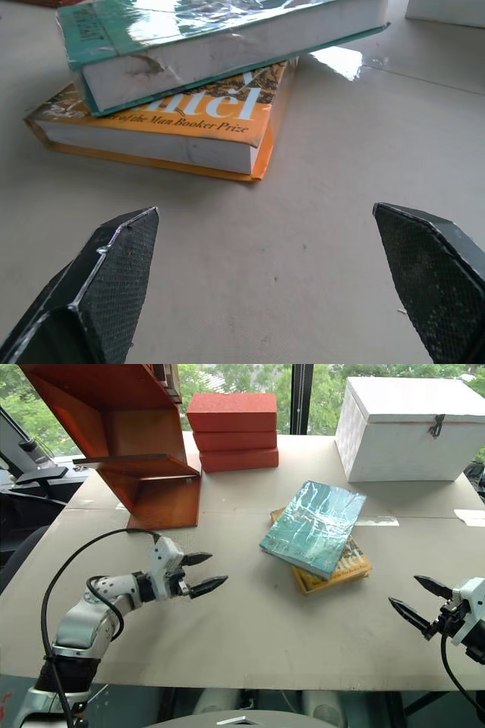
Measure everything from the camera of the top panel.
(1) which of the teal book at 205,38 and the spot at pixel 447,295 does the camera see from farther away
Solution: The teal book at 205,38
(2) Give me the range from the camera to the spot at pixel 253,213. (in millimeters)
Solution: 175 millimeters
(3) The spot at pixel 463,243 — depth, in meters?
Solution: 0.067 meters
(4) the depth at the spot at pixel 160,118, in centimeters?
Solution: 17.9 centimeters
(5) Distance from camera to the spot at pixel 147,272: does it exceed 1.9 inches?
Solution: Yes
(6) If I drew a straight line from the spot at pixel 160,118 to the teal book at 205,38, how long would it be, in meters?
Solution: 0.057 meters
